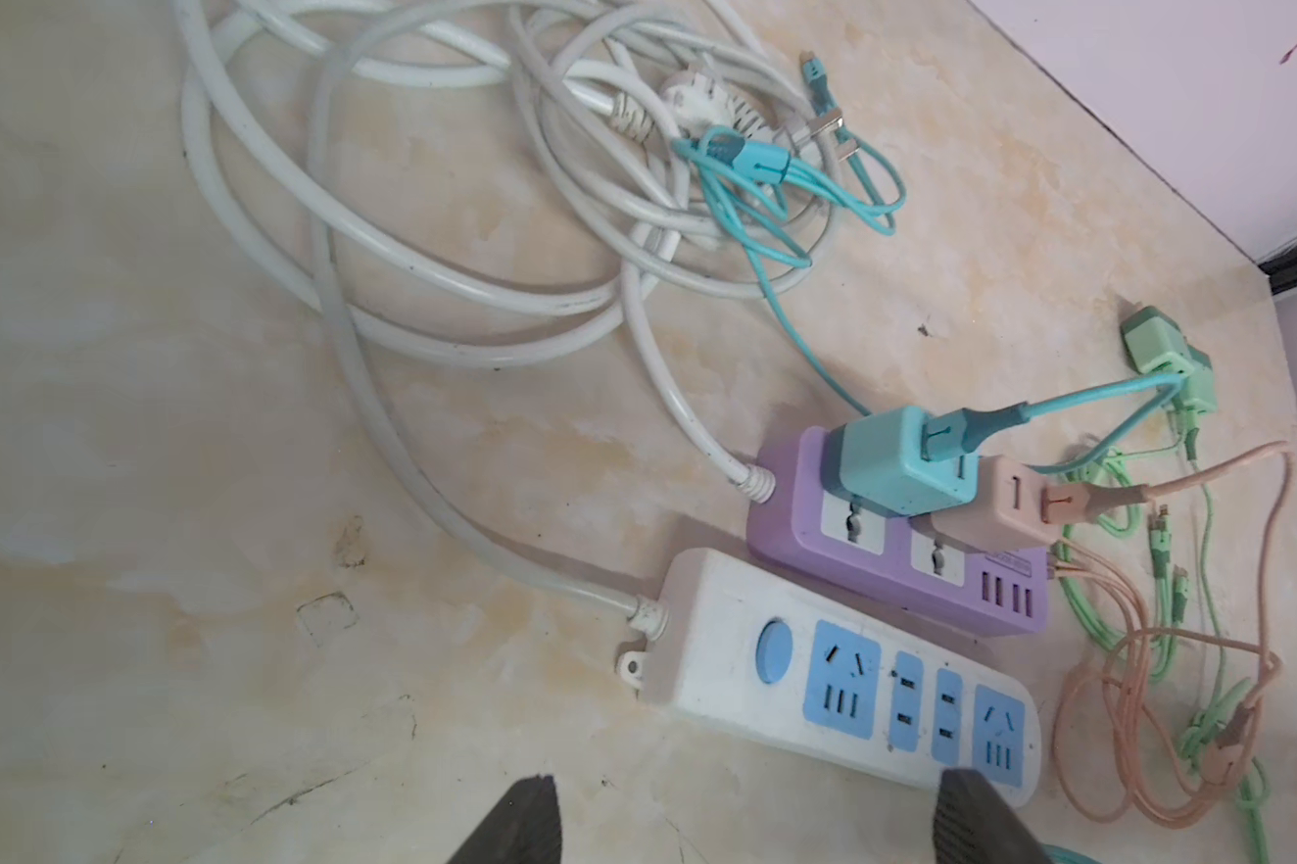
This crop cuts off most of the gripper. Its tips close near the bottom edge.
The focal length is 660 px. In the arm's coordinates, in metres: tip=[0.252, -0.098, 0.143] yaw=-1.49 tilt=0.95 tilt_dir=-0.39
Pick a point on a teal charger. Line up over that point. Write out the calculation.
Teal charger: at (896, 465)
Going straight down, the gripper lands at: (501, 753)
Offset right in the picture ≈ 0.107 m
Offset up in the picture ≈ 0.085 m
Picture right, in the arm's axes = (cos(yaw), sin(yaw)) = (cos(-1.49), sin(-1.49)) = (0.081, -0.997)
Picture up, in the arm's axes = (-sin(yaw), cos(yaw)) = (0.997, 0.081)
Move = offset right × picture right + offset up × picture up = 0.107 × (0.081, -0.997) + 0.085 × (0.997, 0.081) = (0.093, -0.100) m
New position = tip + move = (0.252, -0.098) + (0.093, -0.100) = (0.345, -0.198) m
Distance to move = √(0.093² + (-0.100)²) = 0.137 m
Already lined up (within 0.02 m)? 0.137 ≥ 0.02, so no
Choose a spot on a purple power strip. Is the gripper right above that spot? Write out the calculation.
Purple power strip: at (901, 544)
Going straight down, the gripper lands at: (501, 753)
Offset right in the picture ≈ 0.149 m
Offset up in the picture ≈ 0.070 m
Picture right, in the arm's axes = (cos(yaw), sin(yaw)) = (cos(-1.49), sin(-1.49)) = (0.081, -0.997)
Picture up, in the arm's axes = (-sin(yaw), cos(yaw)) = (0.997, 0.081)
Move = offset right × picture right + offset up × picture up = 0.149 × (0.081, -0.997) + 0.070 × (0.997, 0.081) = (0.082, -0.143) m
New position = tip + move = (0.252, -0.098) + (0.082, -0.143) = (0.334, -0.241) m
Distance to move = √(0.082² + (-0.143)²) = 0.165 m
Lined up (within 0.02 m)? 0.165 ≥ 0.02, so no
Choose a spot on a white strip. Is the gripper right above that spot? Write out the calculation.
White strip: at (852, 686)
Going straight down, the gripper lands at: (501, 753)
Offset right in the picture ≈ 0.121 m
Offset up in the picture ≈ 0.017 m
Picture right, in the arm's axes = (cos(yaw), sin(yaw)) = (cos(-1.49), sin(-1.49)) = (0.081, -0.997)
Picture up, in the arm's axes = (-sin(yaw), cos(yaw)) = (0.997, 0.081)
Move = offset right × picture right + offset up × picture up = 0.121 × (0.081, -0.997) + 0.017 × (0.997, 0.081) = (0.027, -0.119) m
New position = tip + move = (0.252, -0.098) + (0.027, -0.119) = (0.279, -0.217) m
Distance to move = √(0.027² + (-0.119)²) = 0.122 m
Lined up (within 0.02 m)? 0.122 ≥ 0.02, so no
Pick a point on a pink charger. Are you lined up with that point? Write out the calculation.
Pink charger: at (999, 504)
Going straight down, the gripper lands at: (501, 753)
Offset right in the picture ≈ 0.156 m
Offset up in the picture ≈ 0.077 m
Picture right, in the arm's axes = (cos(yaw), sin(yaw)) = (cos(-1.49), sin(-1.49)) = (0.081, -0.997)
Picture up, in the arm's axes = (-sin(yaw), cos(yaw)) = (0.997, 0.081)
Move = offset right × picture right + offset up × picture up = 0.156 × (0.081, -0.997) + 0.077 × (0.997, 0.081) = (0.089, -0.149) m
New position = tip + move = (0.252, -0.098) + (0.089, -0.149) = (0.341, -0.247) m
Distance to move = √(0.089² + (-0.149)²) = 0.174 m
Lined up (within 0.02 m)? 0.174 ≥ 0.02, so no
